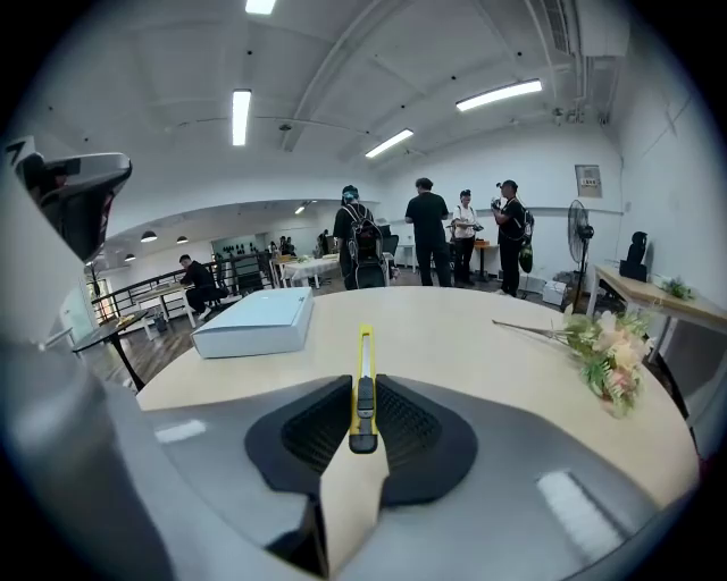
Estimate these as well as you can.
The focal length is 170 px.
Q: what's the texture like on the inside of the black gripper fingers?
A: they're covered in a fine pattern of small bumps or ridges.
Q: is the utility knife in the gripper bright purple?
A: no, it's yellow and black
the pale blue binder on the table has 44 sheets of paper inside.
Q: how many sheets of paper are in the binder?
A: 44 sheets
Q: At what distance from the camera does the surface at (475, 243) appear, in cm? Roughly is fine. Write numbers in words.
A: Three hundred sixteen centimetres.
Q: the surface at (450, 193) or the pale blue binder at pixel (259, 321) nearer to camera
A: The pale blue binder at pixel (259, 321).
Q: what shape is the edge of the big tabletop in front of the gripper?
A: rounded and curved
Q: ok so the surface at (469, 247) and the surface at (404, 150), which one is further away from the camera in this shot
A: The surface at (404, 150).
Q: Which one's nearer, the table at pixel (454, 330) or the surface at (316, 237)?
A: The table at pixel (454, 330).
